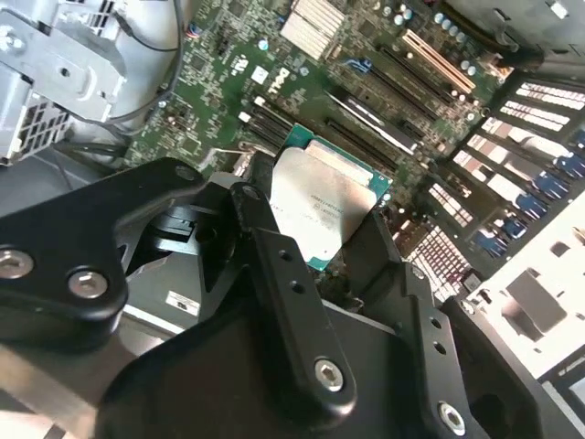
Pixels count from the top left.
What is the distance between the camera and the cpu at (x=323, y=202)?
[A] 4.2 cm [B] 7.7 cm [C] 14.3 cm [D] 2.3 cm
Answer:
[C] 14.3 cm
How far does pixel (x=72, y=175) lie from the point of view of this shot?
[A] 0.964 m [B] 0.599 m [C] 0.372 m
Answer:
[C] 0.372 m
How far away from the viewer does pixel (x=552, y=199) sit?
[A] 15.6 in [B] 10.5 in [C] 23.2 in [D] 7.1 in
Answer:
[B] 10.5 in
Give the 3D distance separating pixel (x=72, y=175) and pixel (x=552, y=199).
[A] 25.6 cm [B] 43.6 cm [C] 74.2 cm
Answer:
[B] 43.6 cm
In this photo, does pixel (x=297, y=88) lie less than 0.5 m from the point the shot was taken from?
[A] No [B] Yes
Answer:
[B] Yes
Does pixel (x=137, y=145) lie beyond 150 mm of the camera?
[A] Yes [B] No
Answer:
[A] Yes
